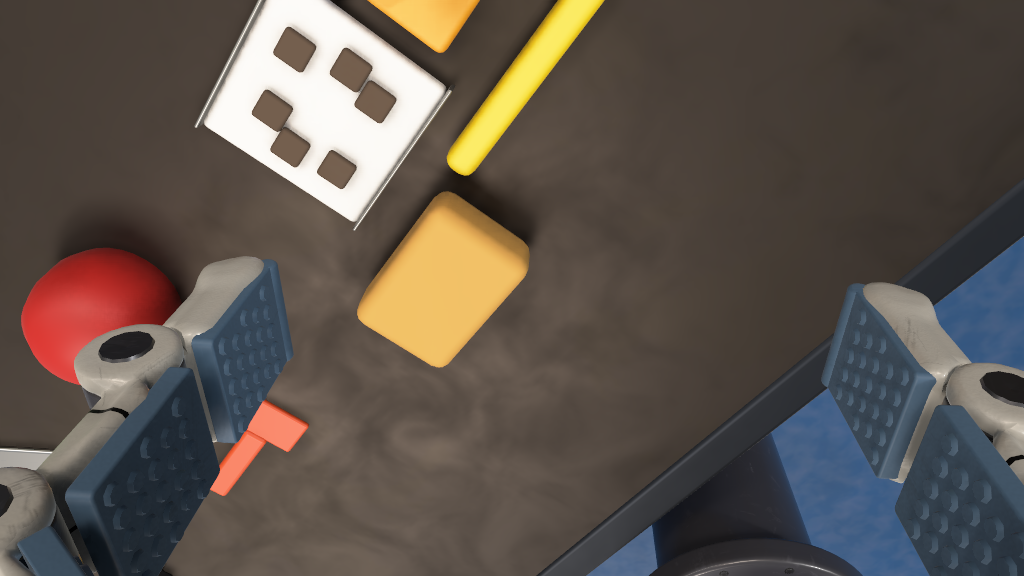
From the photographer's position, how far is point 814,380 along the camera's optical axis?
1.370 feet

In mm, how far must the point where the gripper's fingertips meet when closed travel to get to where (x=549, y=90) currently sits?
228

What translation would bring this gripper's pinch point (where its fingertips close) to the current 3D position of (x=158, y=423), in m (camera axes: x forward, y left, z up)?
(-0.041, 0.057, -0.013)

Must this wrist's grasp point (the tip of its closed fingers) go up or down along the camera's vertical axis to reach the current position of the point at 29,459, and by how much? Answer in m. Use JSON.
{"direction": "down", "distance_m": 0.113}

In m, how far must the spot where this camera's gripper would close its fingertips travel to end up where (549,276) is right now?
0.257

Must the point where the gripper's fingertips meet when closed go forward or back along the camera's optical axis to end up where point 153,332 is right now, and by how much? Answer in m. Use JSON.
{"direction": "back", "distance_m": 0.027}

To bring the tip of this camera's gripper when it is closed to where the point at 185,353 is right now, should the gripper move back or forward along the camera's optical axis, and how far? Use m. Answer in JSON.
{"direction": "back", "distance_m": 0.025}

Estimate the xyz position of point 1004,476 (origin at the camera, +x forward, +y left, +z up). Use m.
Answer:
(0.089, -0.062, -0.024)

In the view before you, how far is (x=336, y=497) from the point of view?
0.497 m

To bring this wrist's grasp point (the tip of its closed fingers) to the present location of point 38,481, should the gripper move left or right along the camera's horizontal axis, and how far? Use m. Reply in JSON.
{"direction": "left", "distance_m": 0.065}

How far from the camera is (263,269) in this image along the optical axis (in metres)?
0.132

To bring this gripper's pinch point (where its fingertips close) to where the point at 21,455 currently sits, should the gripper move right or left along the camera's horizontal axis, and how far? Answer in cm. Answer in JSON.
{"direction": "left", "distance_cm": 34.6}

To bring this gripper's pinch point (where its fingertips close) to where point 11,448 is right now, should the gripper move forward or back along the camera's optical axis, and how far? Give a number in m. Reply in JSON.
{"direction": "forward", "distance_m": 0.350}

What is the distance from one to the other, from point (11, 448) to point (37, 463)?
0.019m

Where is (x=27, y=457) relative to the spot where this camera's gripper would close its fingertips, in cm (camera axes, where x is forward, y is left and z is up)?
(35.1, 34.2, -11.1)

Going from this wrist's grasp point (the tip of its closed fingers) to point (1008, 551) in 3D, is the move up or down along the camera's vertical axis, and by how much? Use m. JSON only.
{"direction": "down", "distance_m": 0.026}

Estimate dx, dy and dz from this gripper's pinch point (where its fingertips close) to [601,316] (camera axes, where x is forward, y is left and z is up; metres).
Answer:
(0.268, -0.043, -0.011)

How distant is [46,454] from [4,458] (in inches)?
1.29

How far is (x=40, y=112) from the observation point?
367 millimetres

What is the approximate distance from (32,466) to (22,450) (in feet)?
0.047
